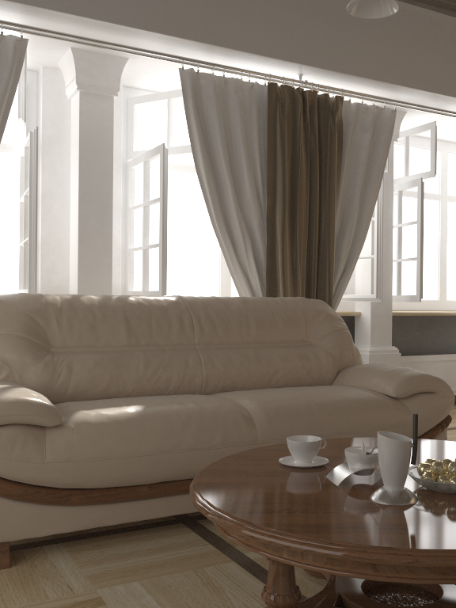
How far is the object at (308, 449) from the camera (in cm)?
209.3
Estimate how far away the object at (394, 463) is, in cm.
172.9
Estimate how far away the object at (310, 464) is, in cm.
208.8
